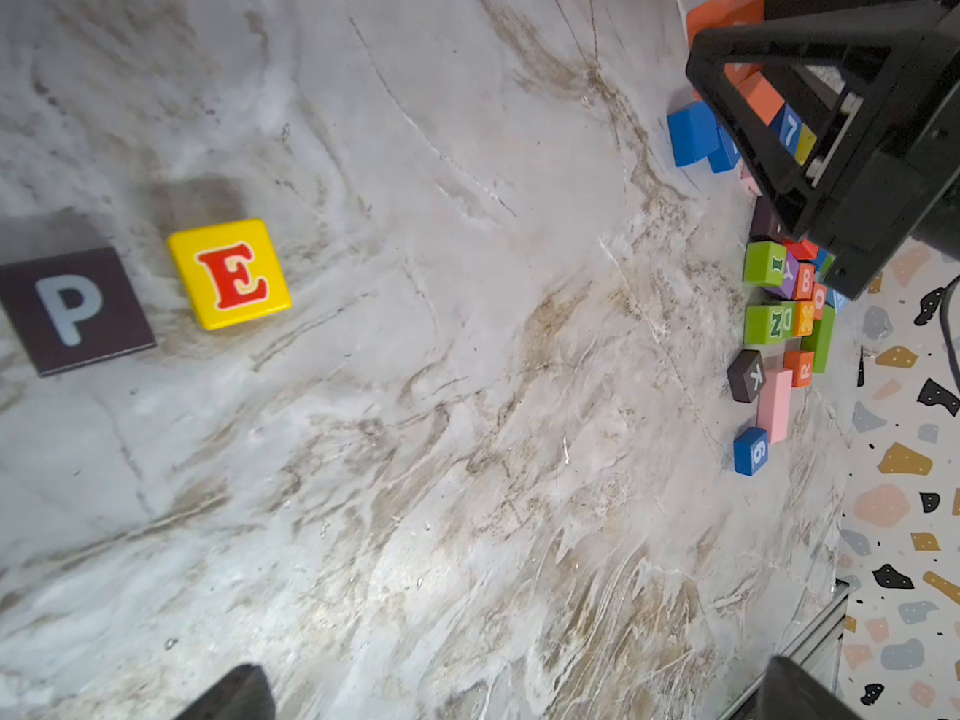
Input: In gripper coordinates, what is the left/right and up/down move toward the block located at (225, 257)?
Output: Left by 0.093 m, up by 0.057 m
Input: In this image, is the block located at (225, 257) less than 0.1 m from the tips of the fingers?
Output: Nope
